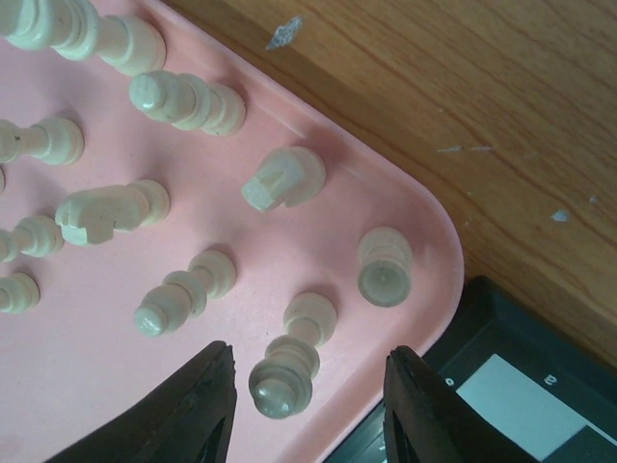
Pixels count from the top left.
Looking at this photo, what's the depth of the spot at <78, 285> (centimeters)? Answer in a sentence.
The spot at <78, 285> has a depth from the camera of 15.2 cm.
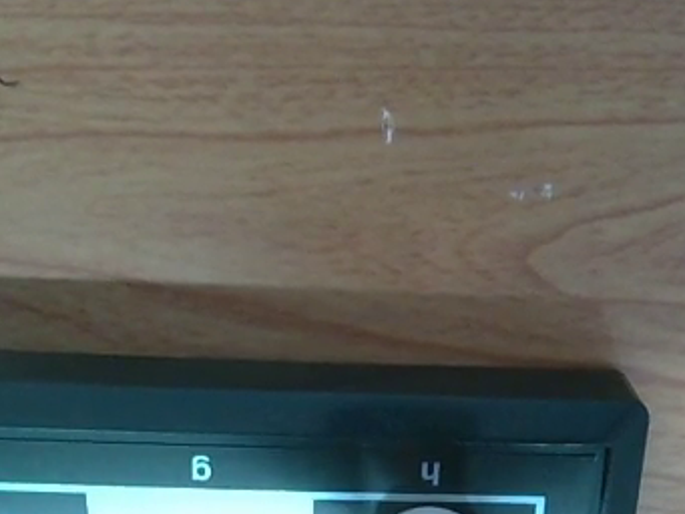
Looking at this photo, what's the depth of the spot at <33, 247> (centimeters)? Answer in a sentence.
The spot at <33, 247> has a depth from the camera of 12.2 cm.
